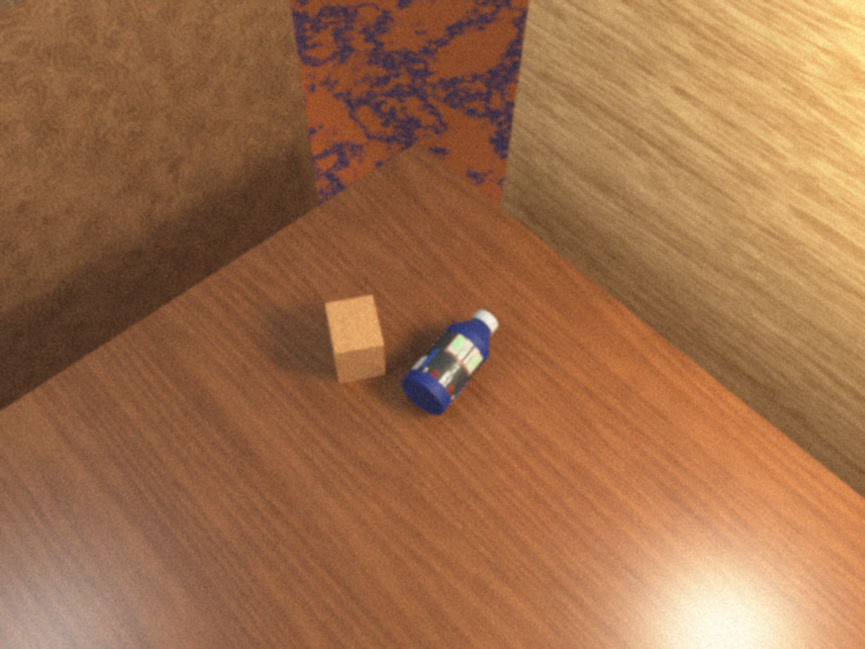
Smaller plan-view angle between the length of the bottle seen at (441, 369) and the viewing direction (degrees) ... 34
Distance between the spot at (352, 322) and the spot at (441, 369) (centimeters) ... 11.3
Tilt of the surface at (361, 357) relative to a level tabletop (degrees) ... 90
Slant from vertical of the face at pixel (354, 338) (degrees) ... 90
